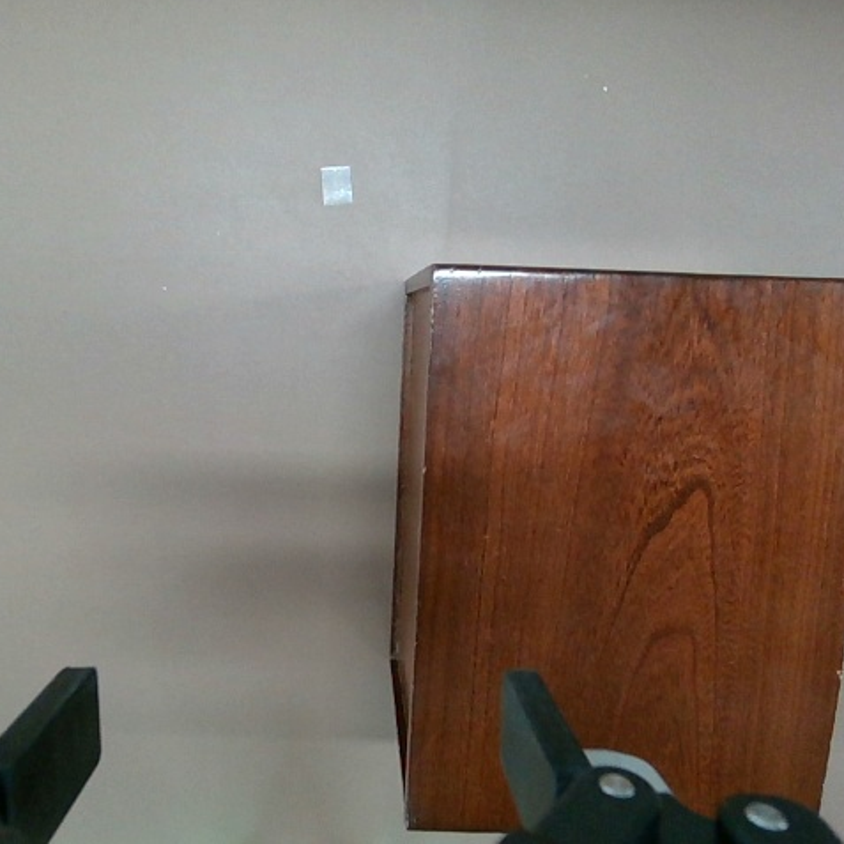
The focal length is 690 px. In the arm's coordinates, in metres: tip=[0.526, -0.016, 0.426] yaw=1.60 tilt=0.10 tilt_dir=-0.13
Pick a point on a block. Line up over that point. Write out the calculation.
Block: at (636, 453)
Going straight down, the gripper lands at: (341, 406)
Gap right in the image ≈ 0.169 m
Gap up in the image ≈ 0.003 m
Image right, in the arm's axes = (cos(yaw), sin(yaw)) = (cos(1.60), sin(1.60)) = (-0.029, 1.000)
Image up, in the arm's axes = (-sin(yaw), cos(yaw)) = (-1.000, -0.029)
Move = gap right · image right + gap up · image up = 0.169 · (-0.029, 1.000) + 0.003 · (-1.000, -0.029) = (-0.008, 0.169) m
New position = tip + move = (0.526, -0.016) + (-0.008, 0.169) = (0.518, 0.153) m
Length of the move = √((-0.008)² + 0.169²) = 0.169 m
Lined up to begin with (within 0.02 m)? 0.169 ≥ 0.02, so no
